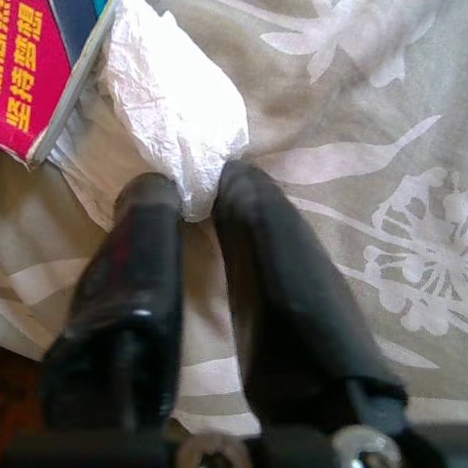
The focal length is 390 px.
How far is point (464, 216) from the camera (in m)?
0.100
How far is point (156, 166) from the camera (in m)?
0.098
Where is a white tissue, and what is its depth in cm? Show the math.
Location: (180, 107)
Edges: (115, 19), (221, 168)
Size in the image = sqrt((221 - 115)^2 + (168 - 19)^2) = 183 px
Real size: about 4.2 cm
Distance = focal length * real size / size in the image = 390 * 4.2 / 183 = 9.0 cm
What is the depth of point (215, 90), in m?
0.099
